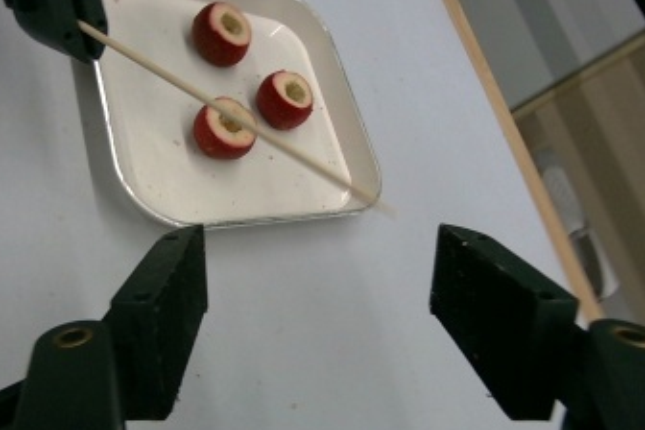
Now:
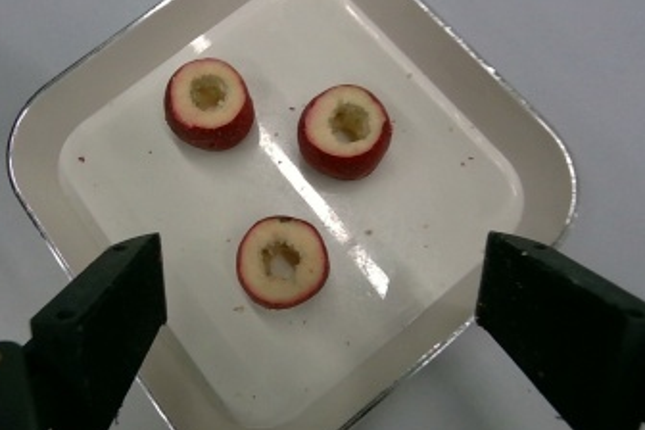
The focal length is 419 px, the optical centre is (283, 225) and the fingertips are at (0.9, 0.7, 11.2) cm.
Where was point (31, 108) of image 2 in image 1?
out of view
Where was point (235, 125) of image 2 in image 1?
[235, 50]
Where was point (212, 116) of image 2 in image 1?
[228, 34]
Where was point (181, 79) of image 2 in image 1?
[220, 7]
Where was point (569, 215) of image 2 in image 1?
[374, 194]
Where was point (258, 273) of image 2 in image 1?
[216, 118]
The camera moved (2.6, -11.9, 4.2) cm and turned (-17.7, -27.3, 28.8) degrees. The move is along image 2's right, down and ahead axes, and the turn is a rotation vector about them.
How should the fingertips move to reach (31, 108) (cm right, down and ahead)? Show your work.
Same point in image 1: out of view, so can't triangulate
Estimated depth: about 14.5 cm
Right of the camera = (x - centre x) * depth / focal length = (31 - 283) * 14.5 / 419 = -8.7 cm
Down from the camera = (y - centre y) * depth / focal length = (108 - 225) * 14.5 / 419 = -4.0 cm
Offset = (right, down, depth) - fingertips = (-8.7, -4.0, 14.5) - (0.9, 0.7, 11.2) = (-9.6, -4.7, 3.3) cm
Between the fingers? no
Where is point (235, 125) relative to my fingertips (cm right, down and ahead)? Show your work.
Same point in image 1: (235, 50)
Lens distortion: small
Corrected for the turn = (235, 50) rotated by (17.7, 27.3, -28.8) degrees = (308, -125)
Shift in y = -125 - 125 = -250 px
Pixels from centre = -125 - 225 = -350 px
Depth = (focal length * move down - pixels from centre * move ahead) / shift = (419 * (-11.9) - (-350) * 4.2) / (-250) = (-4986.1 - (-1470)) / (-250) = -3516.1 / (-250) = 14.1 cm
Right of the camera = (x - centre x) * depth / focal length = (235 - 283) * 14.1 / 419 = -1.6 cm
Down from the camera = (y - centre y) * depth / focal length = (125 - 225) * 14.1 / 419 = -3.4 cm
Offset = (right, down, depth) - fingertips = (-1.6, -3.4, 14.1) - (0.9, 0.7, 11.2) = (-2.5, -4.1, 2.9) cm
Between the fingers? no
